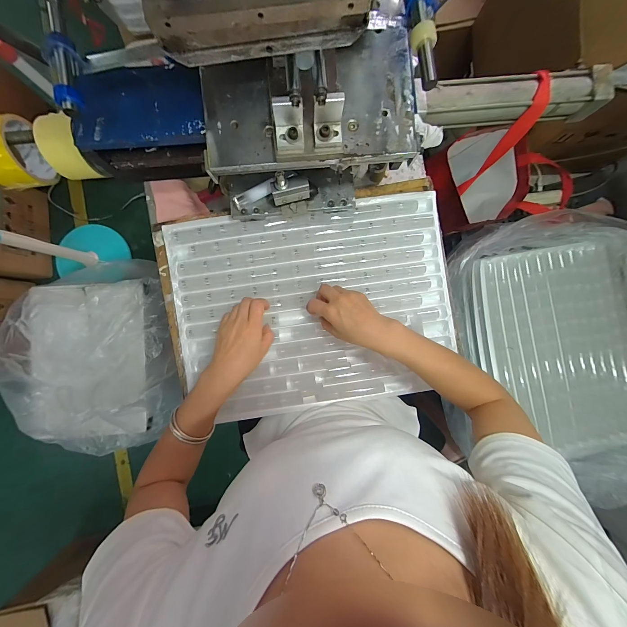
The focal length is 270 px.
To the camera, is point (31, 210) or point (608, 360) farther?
point (31, 210)

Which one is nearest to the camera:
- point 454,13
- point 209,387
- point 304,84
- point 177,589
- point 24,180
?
point 177,589

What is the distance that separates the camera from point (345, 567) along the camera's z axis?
17.0 cm

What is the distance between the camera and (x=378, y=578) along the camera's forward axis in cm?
16.2

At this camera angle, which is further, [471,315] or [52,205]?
[52,205]

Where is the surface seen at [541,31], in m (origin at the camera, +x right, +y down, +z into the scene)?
(0.444, -0.549, 0.522)

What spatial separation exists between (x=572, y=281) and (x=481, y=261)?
0.205 metres

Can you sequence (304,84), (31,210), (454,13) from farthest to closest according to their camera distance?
(31,210), (454,13), (304,84)

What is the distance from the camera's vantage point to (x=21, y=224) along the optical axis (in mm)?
960

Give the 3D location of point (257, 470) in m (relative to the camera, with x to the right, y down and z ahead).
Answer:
(-0.052, 0.144, 0.245)

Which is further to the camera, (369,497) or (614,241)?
(614,241)

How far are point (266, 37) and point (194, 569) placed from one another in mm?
424

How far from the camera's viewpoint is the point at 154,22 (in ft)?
0.669

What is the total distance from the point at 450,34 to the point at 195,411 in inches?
47.57

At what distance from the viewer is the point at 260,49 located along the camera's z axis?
240 millimetres

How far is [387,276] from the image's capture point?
0.457 metres

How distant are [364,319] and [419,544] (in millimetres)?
235

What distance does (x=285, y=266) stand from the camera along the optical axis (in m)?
0.451

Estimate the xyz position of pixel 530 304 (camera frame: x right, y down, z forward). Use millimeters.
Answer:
(470, -20, 580)

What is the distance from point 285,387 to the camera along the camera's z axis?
453 mm

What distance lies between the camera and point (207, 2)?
200 mm

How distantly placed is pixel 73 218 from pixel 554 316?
5.318 feet

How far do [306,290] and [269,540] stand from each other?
0.330 meters
